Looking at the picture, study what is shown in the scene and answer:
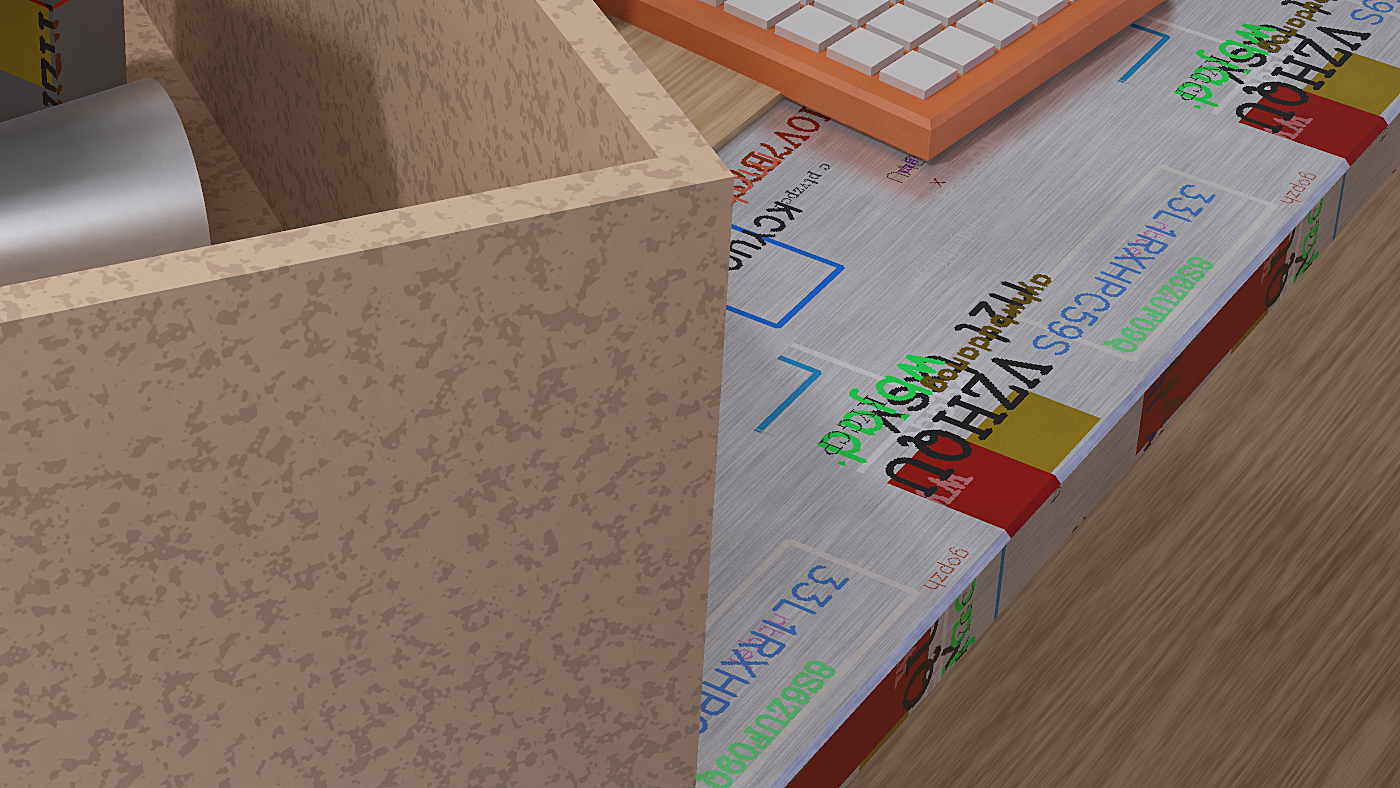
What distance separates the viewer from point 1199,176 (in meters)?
1.146

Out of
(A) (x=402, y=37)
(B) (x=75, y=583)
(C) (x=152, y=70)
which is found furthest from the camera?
(C) (x=152, y=70)

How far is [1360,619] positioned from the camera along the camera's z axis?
2231mm

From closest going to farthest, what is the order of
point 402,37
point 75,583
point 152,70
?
1. point 75,583
2. point 402,37
3. point 152,70

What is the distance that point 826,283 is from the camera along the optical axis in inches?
43.00

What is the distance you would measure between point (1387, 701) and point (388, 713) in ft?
4.564

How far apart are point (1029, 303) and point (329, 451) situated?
1.068 ft

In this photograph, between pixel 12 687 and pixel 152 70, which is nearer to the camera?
pixel 12 687

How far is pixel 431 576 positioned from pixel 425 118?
0.155 meters

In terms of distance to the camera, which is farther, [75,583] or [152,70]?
[152,70]

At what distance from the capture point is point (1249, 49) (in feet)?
3.953

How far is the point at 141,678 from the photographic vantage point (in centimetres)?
82.4

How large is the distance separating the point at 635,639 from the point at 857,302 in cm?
23.1

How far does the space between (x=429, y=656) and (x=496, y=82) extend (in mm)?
136

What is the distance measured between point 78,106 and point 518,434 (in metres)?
0.238

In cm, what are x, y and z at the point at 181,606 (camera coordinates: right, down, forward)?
(-10.6, 4.3, 81.7)

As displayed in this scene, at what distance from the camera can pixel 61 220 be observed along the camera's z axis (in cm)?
99.7

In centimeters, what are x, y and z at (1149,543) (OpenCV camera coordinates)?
(25.6, 8.5, 227.8)

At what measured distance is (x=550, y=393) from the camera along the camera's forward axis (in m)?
0.826

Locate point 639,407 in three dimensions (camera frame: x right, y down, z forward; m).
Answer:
(-0.013, 0.003, 0.839)

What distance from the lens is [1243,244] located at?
1118 mm

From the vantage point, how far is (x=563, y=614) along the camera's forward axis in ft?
2.831

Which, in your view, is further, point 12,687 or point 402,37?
point 402,37
